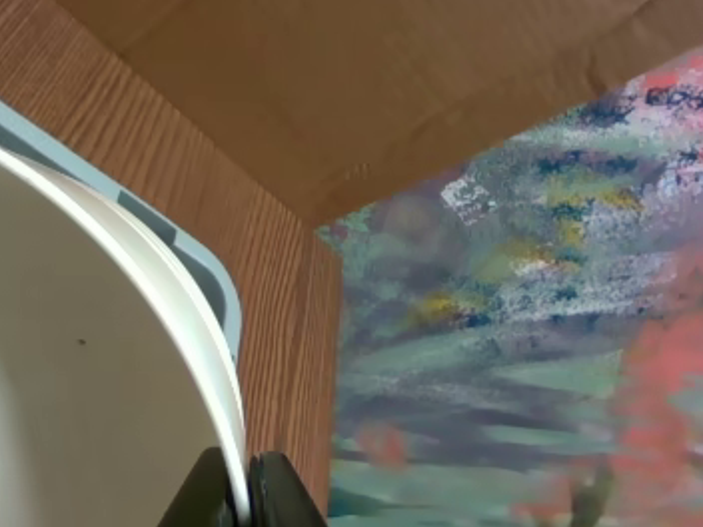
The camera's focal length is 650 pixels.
Q: What is the distance between the camera and the spot at pixel (466,332)?
A: 65.6 cm B: 16.9 cm C: 129.3 cm D: 33.3 cm
A: A: 65.6 cm
Q: Pick the nearer of the spot at pixel (548,498) and the spot at pixel (508,200).
A: the spot at pixel (548,498) B: the spot at pixel (508,200)
A: B: the spot at pixel (508,200)
Q: quick check: the spot at pixel (608,118) or the spot at pixel (24,152) closer to cam?
A: the spot at pixel (608,118) B: the spot at pixel (24,152)
A: B: the spot at pixel (24,152)
Q: If I'm looking through this camera, how far away is the spot at pixel (230,472)?
A: 8.1 cm B: 5.3 cm
A: A: 8.1 cm
Q: What's the camera depth reading for the spot at pixel (606,188)?
A: 111.9 cm B: 51.9 cm C: 520.0 cm D: 241.2 cm
A: B: 51.9 cm
Q: How far from the spot at pixel (508,200) is the spot at pixel (230,472)?
A: 47.6 cm B: 67.3 cm
A: A: 47.6 cm
Q: Could you work out the distance between the spot at pixel (606,188) and the spot at pixel (548,498)?
A: 211.3 cm B: 105.4 cm C: 52.6 cm D: 26.2 cm
A: C: 52.6 cm
